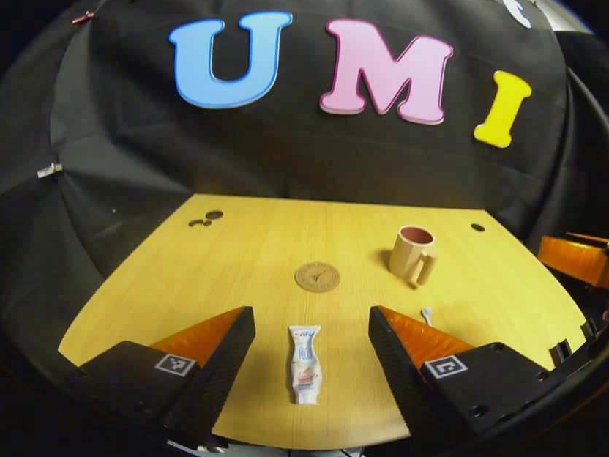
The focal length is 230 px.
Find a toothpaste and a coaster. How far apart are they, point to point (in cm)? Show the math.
Toothpaste: at (305, 374), depth ≈ 22.2 cm
Coaster: at (317, 277), depth ≈ 44.4 cm
Offset across the image ≈ 8.1 cm
Depth offset = 44.4 - 22.2 = 22.2 cm
Straight-line distance = sqrt(offset across the image^2 + depth offset^2) = sqrt(8.1^2 + 22.2^2) = 23.6 cm
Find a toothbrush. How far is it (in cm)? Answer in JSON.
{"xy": [426, 315], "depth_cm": 34.2}
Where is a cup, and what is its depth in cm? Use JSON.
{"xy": [412, 253], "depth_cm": 41.4}
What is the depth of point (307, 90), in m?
0.522
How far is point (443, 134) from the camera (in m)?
0.586
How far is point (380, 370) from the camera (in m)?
0.251
